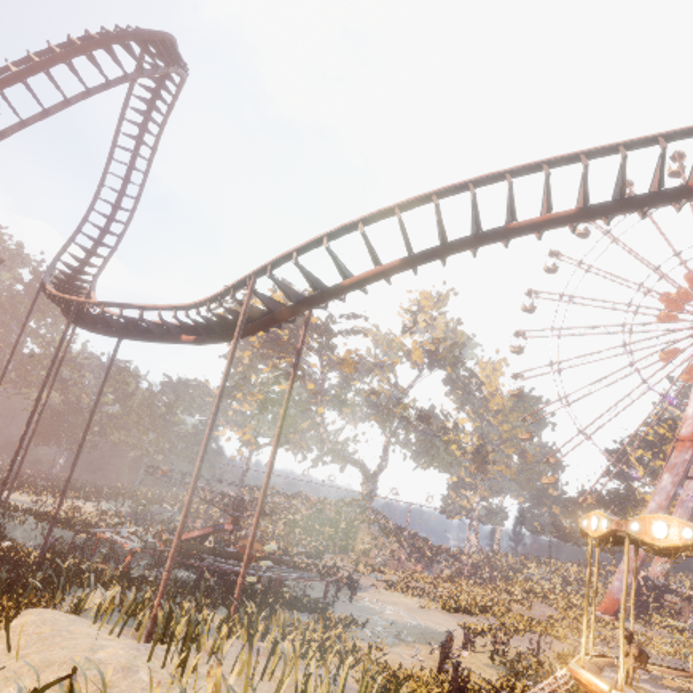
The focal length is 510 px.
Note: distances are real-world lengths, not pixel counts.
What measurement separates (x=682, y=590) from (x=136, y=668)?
46.9 metres

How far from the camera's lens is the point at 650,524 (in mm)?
10899

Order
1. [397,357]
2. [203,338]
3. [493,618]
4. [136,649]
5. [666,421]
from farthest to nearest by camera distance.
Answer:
[397,357], [666,421], [493,618], [203,338], [136,649]

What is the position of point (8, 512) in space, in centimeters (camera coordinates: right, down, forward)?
(-1599, 793, 2475)

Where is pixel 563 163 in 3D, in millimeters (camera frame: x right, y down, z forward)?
(5341, -4470, 12416)

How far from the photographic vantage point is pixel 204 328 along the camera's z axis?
59.7ft

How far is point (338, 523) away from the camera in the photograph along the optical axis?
53506 mm

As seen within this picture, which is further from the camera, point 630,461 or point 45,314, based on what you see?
point 45,314

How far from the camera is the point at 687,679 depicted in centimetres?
1404

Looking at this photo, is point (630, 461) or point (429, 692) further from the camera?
point (630, 461)

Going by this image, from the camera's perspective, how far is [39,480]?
4669 cm

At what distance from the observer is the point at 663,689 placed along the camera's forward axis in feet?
40.4

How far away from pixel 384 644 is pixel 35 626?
393 inches

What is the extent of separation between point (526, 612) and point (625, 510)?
27.4m

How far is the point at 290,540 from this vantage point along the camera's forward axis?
152 ft

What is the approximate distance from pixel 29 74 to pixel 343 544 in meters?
44.9

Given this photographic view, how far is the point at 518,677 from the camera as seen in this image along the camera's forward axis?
16.0m

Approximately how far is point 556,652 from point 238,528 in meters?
15.9

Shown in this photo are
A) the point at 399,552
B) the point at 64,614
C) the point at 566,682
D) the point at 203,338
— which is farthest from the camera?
the point at 399,552

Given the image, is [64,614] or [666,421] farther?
[666,421]

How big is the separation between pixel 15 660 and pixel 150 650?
8.25ft

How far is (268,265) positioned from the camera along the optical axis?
14010 mm

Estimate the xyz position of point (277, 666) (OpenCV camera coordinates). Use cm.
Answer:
(-150, 712, 1118)
